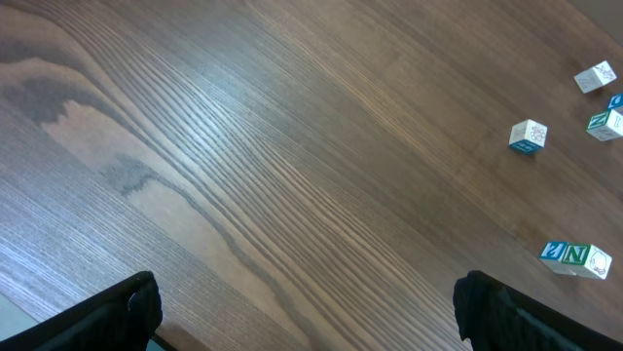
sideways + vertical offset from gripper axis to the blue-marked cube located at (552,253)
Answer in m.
0.311 meters to the right, 0.196 meters down

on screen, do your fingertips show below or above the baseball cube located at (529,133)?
below

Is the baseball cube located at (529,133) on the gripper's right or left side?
right

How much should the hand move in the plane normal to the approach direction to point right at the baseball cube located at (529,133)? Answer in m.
0.287 meters to the right, 0.059 meters down

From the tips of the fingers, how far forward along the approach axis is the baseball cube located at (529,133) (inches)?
12.9 inches

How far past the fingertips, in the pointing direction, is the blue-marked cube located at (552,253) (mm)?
250 millimeters

